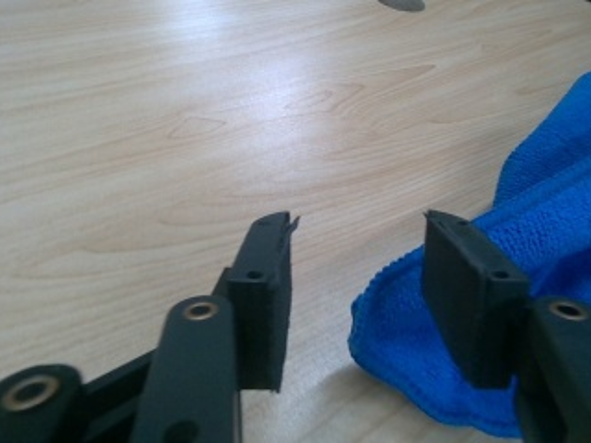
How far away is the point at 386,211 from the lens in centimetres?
19.1

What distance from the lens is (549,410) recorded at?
0.202 feet

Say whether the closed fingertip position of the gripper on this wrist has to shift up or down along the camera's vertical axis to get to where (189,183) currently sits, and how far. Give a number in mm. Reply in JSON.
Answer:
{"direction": "up", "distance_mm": 25}

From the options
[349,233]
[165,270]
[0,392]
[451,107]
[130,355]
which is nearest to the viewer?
[0,392]

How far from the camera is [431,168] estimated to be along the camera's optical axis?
215 millimetres

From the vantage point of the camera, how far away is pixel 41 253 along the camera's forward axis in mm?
156

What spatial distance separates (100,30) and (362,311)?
0.865 feet

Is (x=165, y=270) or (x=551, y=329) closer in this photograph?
(x=551, y=329)

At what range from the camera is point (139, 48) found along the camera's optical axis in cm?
25.8

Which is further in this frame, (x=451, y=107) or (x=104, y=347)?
(x=451, y=107)

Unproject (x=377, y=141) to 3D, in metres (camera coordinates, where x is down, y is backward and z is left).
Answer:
(-0.046, -0.225, -0.047)

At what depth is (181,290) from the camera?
0.152 meters

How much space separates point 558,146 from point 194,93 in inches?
7.46

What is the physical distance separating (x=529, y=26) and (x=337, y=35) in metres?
0.209

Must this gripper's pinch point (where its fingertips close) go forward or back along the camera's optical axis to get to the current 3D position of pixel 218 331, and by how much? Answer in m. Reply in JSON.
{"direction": "back", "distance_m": 0.048}

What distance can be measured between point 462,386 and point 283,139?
0.148m

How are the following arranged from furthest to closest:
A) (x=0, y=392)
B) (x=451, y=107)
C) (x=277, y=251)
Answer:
(x=451, y=107) → (x=277, y=251) → (x=0, y=392)

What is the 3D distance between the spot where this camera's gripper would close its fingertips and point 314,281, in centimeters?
5.2

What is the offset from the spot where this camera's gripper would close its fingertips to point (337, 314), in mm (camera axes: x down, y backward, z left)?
(28, -40, 0)

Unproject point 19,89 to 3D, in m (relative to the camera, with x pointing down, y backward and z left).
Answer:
(-0.070, -0.219, 0.146)

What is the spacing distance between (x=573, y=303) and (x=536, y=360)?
0.041 ft

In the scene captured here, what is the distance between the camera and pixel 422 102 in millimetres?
258

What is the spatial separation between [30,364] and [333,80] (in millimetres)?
219

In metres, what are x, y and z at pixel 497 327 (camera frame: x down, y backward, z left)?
(0.020, -0.072, -0.037)

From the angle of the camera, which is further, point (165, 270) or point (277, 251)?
point (165, 270)

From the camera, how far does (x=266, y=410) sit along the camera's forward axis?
0.128 m

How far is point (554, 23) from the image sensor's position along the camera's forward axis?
0.386 metres
